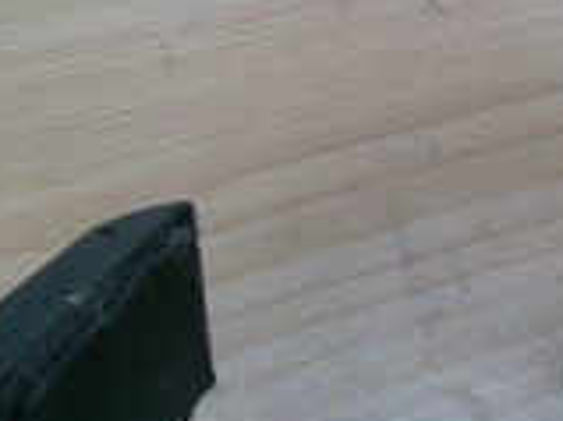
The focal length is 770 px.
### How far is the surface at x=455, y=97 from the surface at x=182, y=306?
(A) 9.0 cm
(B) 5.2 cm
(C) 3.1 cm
A

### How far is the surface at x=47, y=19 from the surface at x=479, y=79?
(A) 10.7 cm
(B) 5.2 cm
A

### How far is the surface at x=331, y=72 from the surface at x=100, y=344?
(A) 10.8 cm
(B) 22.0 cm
A

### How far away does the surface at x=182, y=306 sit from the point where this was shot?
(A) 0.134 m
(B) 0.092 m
B

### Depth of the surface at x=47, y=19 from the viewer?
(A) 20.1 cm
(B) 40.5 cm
A

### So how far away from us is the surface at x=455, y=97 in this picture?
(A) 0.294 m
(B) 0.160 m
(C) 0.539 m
B

